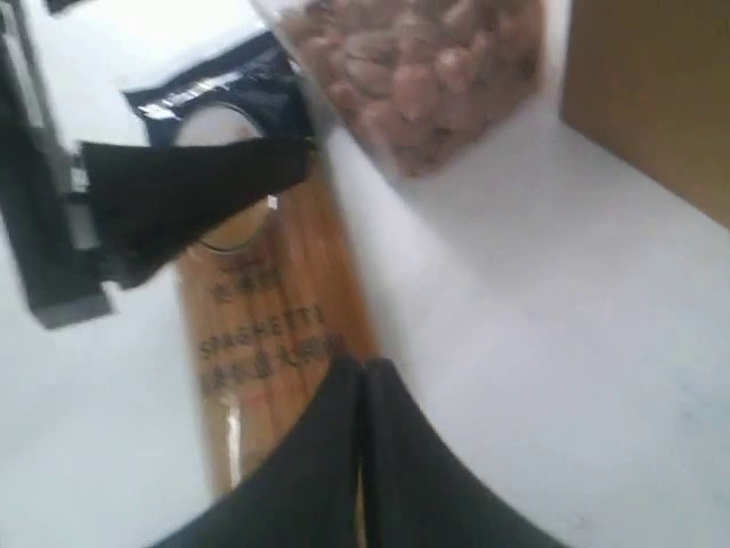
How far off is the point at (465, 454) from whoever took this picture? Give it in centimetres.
23.0
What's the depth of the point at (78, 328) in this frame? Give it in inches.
11.9
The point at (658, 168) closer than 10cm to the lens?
No.
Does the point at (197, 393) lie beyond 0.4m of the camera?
No.
